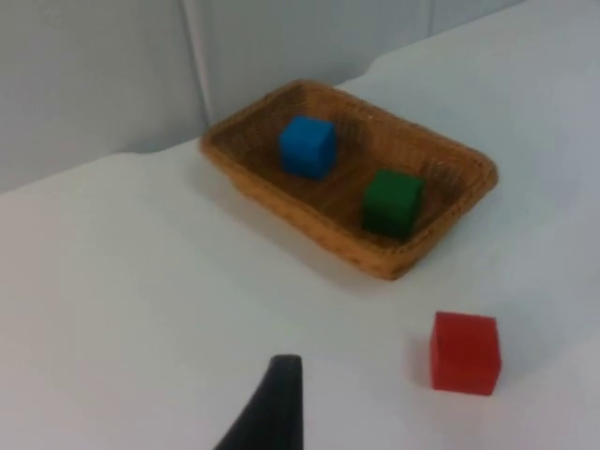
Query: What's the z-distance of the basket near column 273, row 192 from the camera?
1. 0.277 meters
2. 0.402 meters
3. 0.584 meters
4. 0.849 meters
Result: 3. 0.584 meters
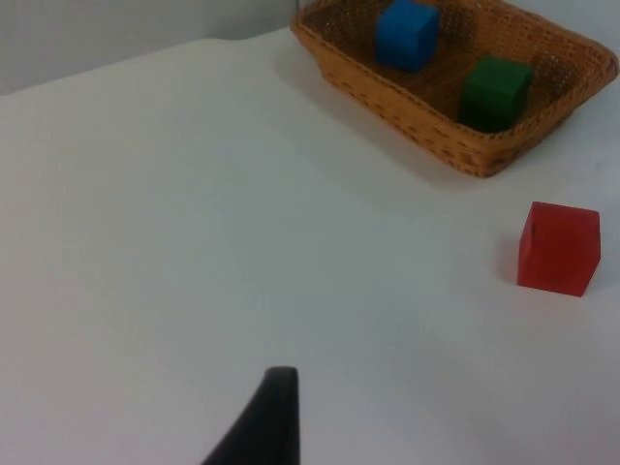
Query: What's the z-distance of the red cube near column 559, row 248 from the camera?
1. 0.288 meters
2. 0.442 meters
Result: 2. 0.442 meters
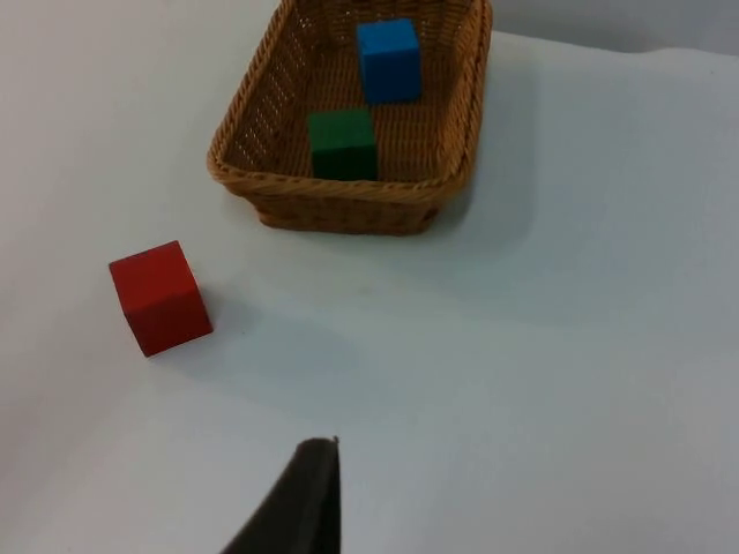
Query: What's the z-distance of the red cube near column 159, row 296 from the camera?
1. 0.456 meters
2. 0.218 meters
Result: 1. 0.456 meters
